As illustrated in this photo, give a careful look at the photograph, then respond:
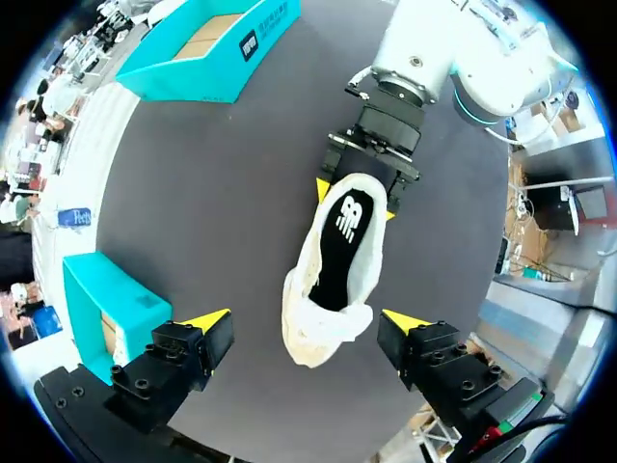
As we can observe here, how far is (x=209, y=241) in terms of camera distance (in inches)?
12.76

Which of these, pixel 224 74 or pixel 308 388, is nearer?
pixel 224 74

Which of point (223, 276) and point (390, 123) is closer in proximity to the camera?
point (390, 123)

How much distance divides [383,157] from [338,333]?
225 mm

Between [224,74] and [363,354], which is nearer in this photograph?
[224,74]

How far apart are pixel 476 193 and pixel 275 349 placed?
51.0cm

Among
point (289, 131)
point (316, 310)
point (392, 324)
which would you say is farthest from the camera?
point (289, 131)

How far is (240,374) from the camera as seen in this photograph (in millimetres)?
332

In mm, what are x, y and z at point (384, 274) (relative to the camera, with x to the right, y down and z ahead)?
(130, 64, 321)

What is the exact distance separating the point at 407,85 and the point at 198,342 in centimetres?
28.2

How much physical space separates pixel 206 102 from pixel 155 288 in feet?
1.31

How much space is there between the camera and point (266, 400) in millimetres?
334

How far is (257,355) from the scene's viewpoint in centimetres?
33.0

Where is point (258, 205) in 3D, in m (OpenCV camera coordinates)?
(-0.077, -0.049, 0.321)

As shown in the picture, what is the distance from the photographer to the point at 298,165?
12.48 inches

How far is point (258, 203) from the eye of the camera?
1.052 feet

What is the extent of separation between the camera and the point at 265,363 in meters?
0.33

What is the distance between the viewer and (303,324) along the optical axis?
238 mm

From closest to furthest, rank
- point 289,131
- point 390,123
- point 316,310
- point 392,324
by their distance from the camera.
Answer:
point 392,324, point 390,123, point 316,310, point 289,131

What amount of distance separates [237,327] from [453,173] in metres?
0.51

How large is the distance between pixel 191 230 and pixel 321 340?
28.2 cm

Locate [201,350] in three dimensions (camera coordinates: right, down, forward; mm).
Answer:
(-44, 48, 68)

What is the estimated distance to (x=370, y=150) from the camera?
0.23 m
